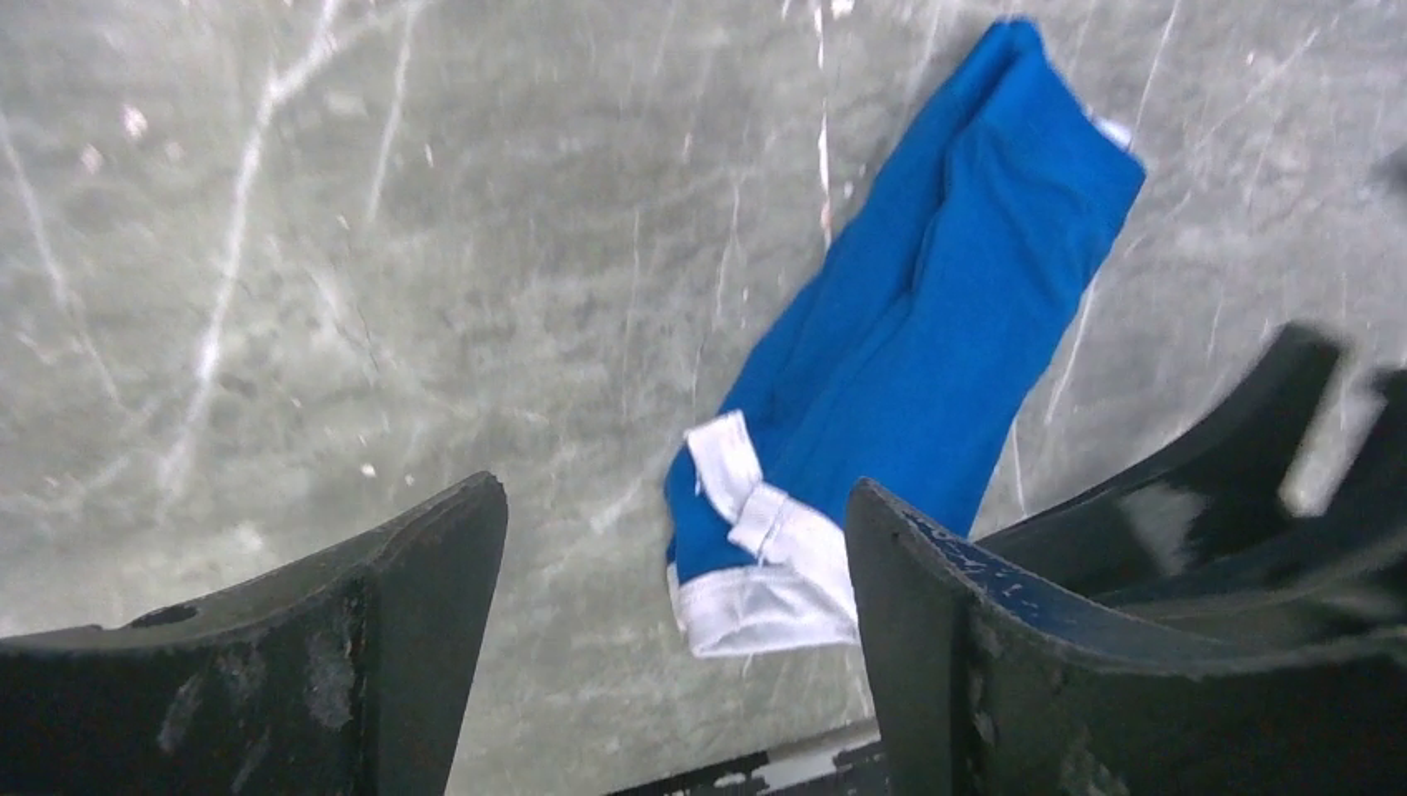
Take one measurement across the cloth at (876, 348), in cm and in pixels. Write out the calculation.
Actual size ≈ 8.9 cm
Edge pixels: (800, 293), (1002, 439)
Size in the image = √((1002 - 800)² + (439 - 293)²) = 249 px
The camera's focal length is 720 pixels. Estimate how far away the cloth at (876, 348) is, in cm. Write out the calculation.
Distance from the camera = focal length · actual size / size in the image = 720 · 8.9 / 249 = 25.7 cm
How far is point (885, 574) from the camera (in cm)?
11.5
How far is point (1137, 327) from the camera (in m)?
0.30
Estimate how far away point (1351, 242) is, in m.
0.34
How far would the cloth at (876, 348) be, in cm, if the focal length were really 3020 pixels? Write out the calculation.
Distance from the camera = focal length · actual size / size in the image = 3020 · 8.9 / 249 = 107.9 cm
